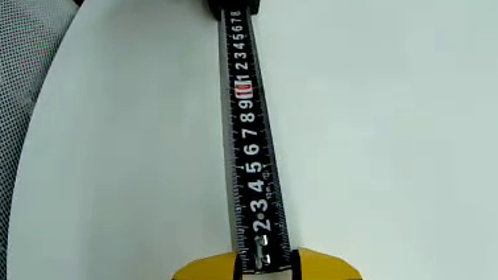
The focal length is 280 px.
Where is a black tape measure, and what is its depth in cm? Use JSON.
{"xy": [262, 246], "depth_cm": 11.5}
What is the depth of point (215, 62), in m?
0.188
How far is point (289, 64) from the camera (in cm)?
18.4
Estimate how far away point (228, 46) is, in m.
0.186
